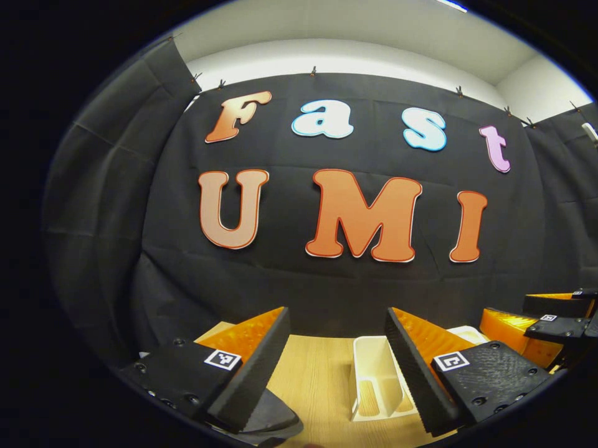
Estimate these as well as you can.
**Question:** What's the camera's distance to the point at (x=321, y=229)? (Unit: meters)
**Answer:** ~0.900 meters.

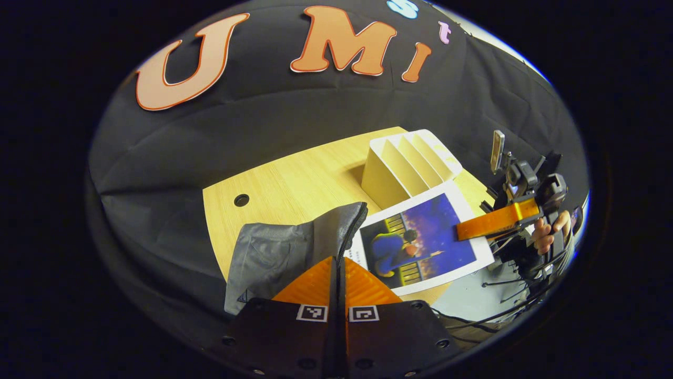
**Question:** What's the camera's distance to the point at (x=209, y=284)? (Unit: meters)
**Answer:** ~0.312 meters.

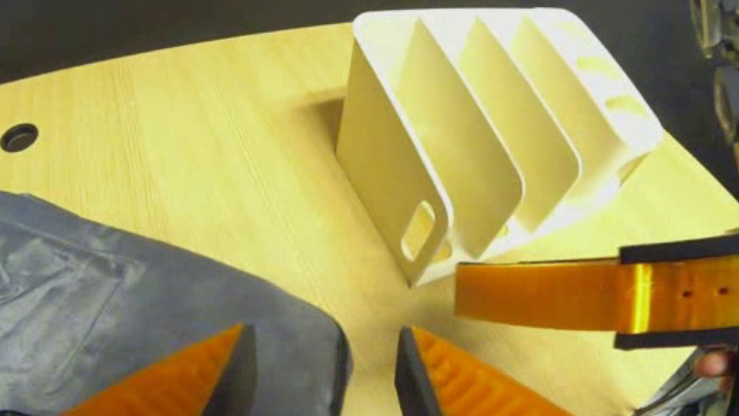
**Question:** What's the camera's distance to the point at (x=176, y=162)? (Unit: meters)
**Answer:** ~0.494 meters.

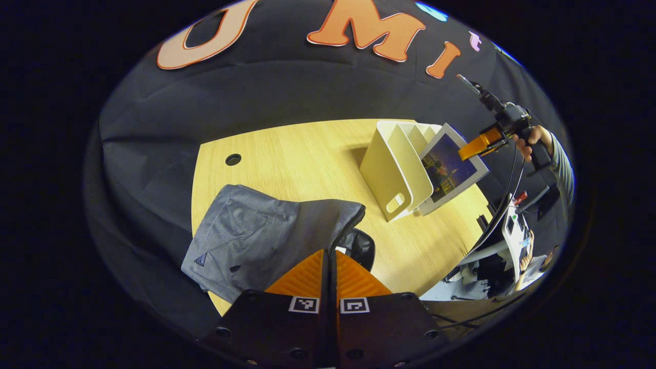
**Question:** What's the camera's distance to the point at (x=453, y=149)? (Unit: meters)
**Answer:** ~0.305 meters.

